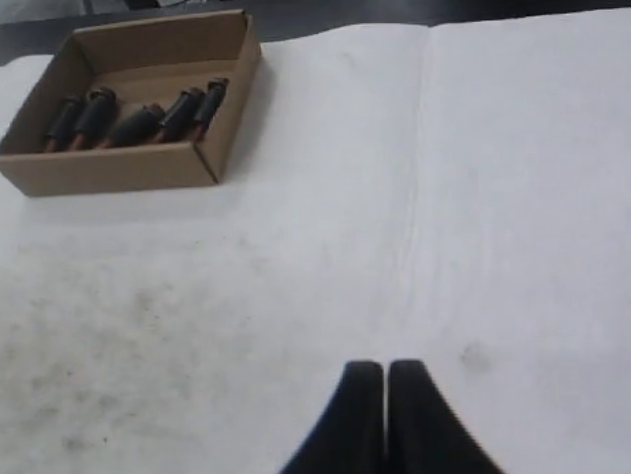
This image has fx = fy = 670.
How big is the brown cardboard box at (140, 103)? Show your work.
Physical size ≈ 16.8 cm
Endpoints: (19, 111), (247, 96)
Size in pixels = √((247 − 19)² + (111 − 96)²) = 228 px
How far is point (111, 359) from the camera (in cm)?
38.6
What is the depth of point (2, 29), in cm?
65.5
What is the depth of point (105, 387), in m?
0.38
